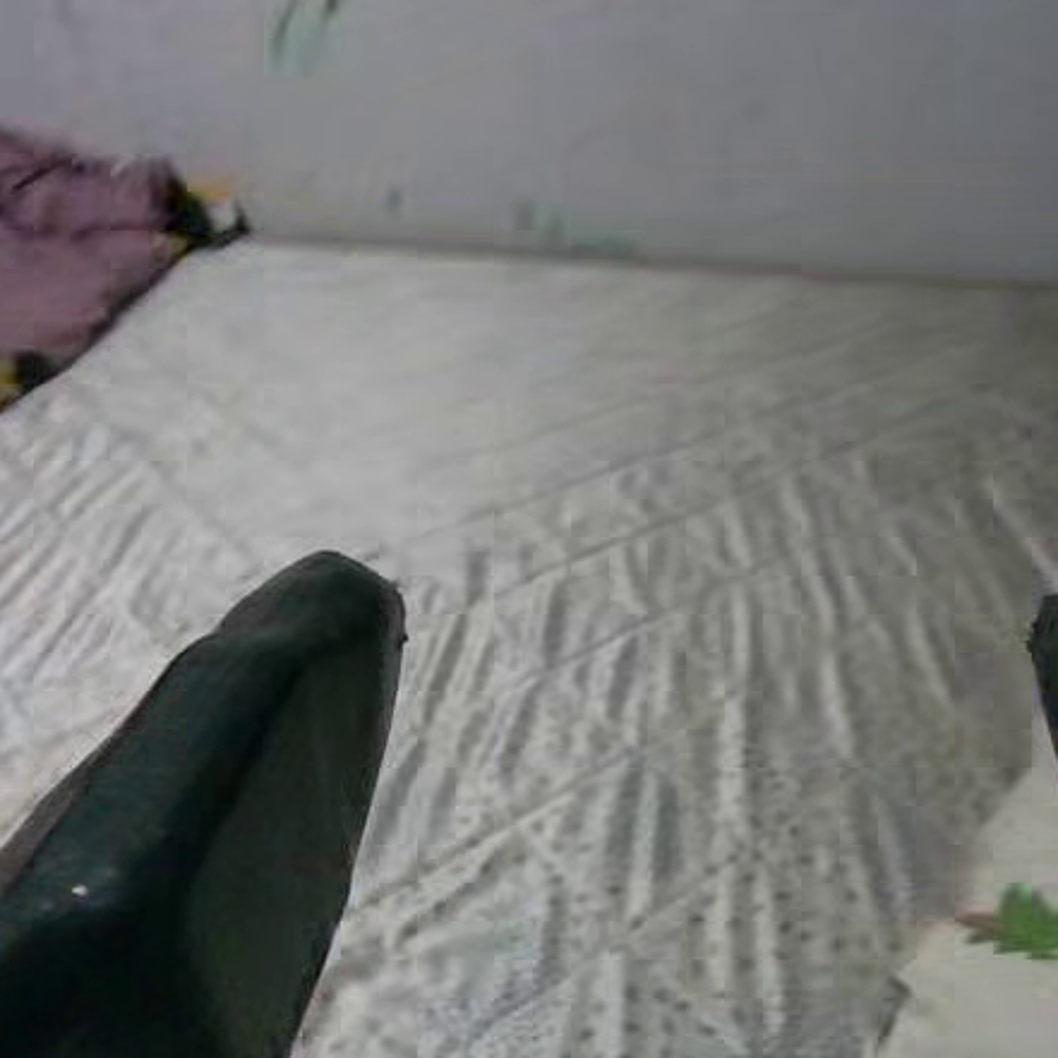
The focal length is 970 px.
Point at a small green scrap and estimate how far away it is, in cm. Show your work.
Location: (1035, 929)
Edges: (1021, 952), (1031, 890)
Span in pixels = √((1031 - 1021)² + (952 - 890)²) = 63 px
True span ≈ 2.8 cm
Depth = focal length · true span / span in pixels = 970 · 2.8 / 63 = 43.1 cm
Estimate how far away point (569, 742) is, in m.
0.620
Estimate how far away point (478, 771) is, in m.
0.596
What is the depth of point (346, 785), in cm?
8.6
